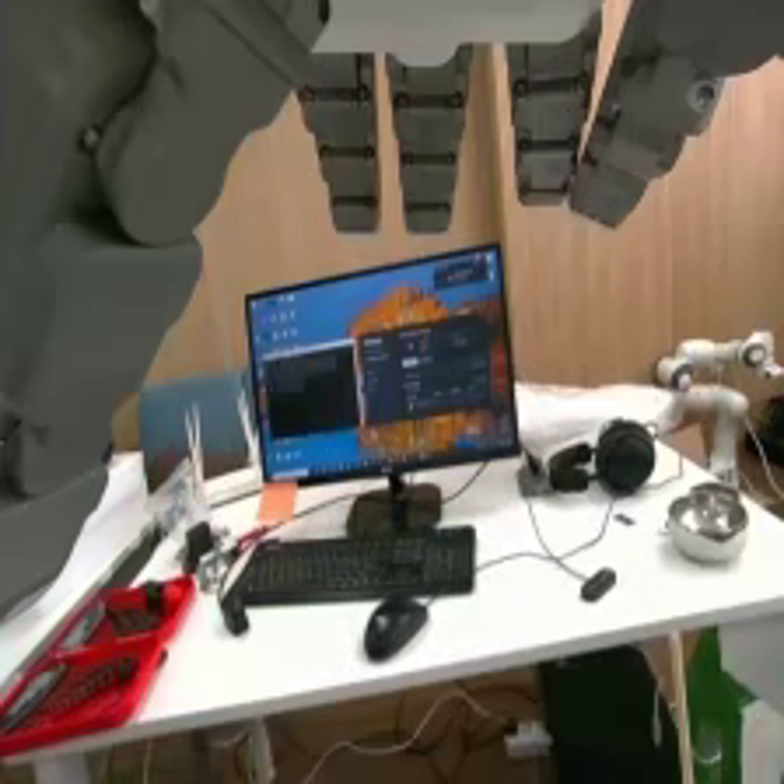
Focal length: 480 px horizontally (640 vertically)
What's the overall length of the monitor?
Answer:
I make the monitor about 21.3 inches.
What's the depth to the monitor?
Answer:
Its depth is about 38.8 inches.
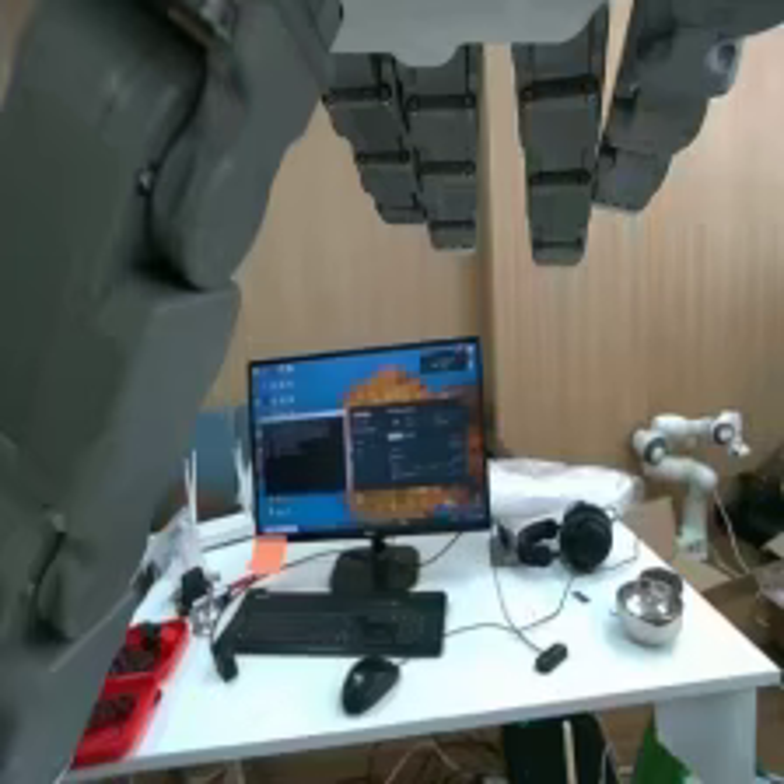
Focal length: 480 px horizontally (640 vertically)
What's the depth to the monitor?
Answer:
Its depth is about 42.9 inches.
